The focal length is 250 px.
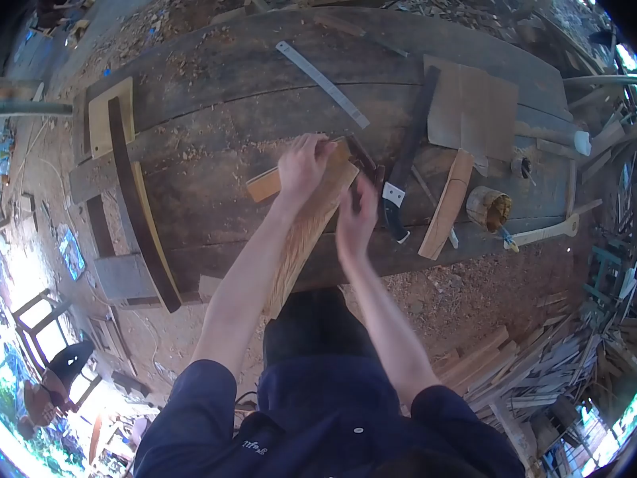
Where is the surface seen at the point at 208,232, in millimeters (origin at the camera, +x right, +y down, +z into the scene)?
(-295, -20, 610)

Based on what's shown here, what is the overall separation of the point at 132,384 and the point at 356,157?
2613mm

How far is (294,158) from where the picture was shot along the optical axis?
17.49 inches

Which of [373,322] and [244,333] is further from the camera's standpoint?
[373,322]

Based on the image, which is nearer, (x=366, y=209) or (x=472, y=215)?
(x=366, y=209)

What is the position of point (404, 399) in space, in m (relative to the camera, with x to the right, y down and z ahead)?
(0.172, 0.315, 0.387)

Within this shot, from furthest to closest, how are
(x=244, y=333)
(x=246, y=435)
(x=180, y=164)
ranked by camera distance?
(x=180, y=164)
(x=244, y=333)
(x=246, y=435)

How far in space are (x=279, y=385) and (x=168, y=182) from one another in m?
0.584

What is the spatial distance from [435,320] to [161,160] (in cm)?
186.8

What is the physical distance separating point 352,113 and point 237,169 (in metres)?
0.319

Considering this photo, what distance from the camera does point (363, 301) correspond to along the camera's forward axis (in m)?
0.448

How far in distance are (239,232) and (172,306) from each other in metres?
0.300

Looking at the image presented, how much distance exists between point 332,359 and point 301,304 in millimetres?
213

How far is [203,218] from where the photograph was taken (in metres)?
0.599

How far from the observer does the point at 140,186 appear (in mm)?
531

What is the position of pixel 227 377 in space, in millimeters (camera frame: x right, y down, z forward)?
(-113, 173, 256)

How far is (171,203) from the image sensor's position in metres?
0.576

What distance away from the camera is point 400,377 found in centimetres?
39.4

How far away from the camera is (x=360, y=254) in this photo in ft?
1.460

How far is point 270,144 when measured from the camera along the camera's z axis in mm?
563

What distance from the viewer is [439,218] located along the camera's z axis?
64.0cm

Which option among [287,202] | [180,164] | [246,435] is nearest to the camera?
[246,435]
